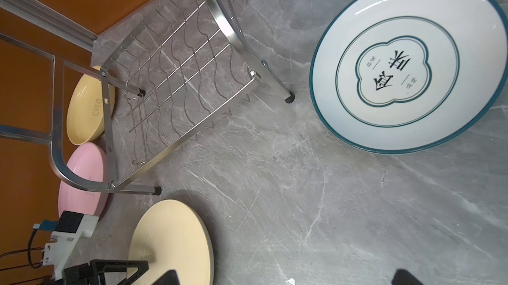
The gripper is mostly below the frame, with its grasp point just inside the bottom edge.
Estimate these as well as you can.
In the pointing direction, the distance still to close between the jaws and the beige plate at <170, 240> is 9 inches.
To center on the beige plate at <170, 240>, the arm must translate left.
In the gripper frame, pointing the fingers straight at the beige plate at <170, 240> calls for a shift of 8 inches left and 8 inches down.
